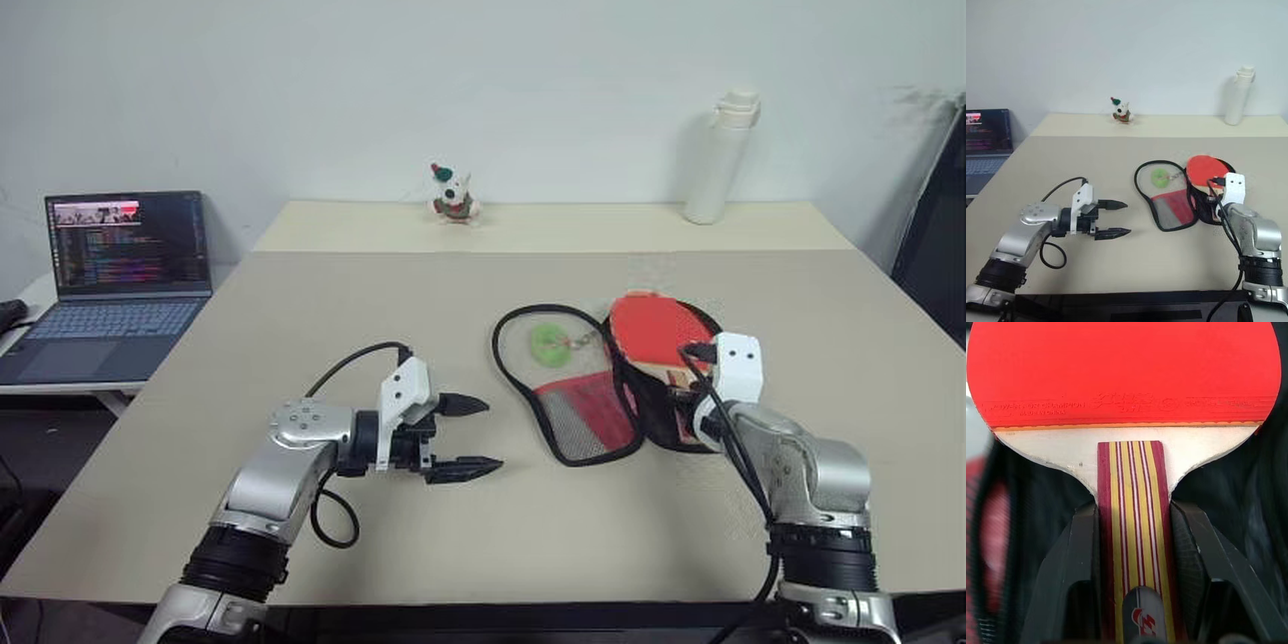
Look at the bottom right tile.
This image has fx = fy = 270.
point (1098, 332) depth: 11 centimeters.
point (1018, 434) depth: 10 centimeters.
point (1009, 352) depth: 10 centimeters.
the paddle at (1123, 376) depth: 11 centimeters.
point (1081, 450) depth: 10 centimeters.
